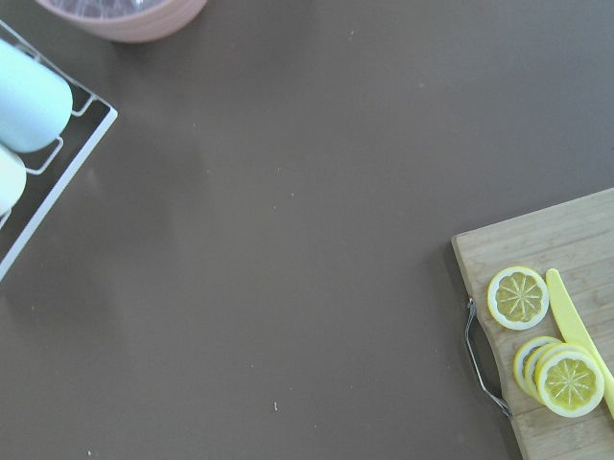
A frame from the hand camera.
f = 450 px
<question>Distance from camera to the point at 431,304: does it exceed 21 cm? Return a boolean.</question>
<answer>true</answer>
<question>How far is the point at 362,81 from me, looking through this camera in cm?</question>
<answer>47.2 cm</answer>
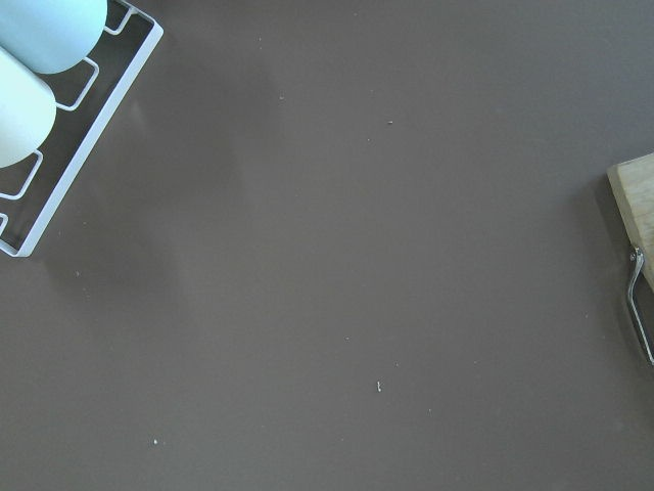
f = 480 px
<question>Distance from camera to the point at 100,329: does it exceed 80 cm? Return a boolean.</question>
<answer>false</answer>
<question>How far is the point at 530,105 from me, looking through this camera in cm?</question>
<answer>36.6 cm</answer>
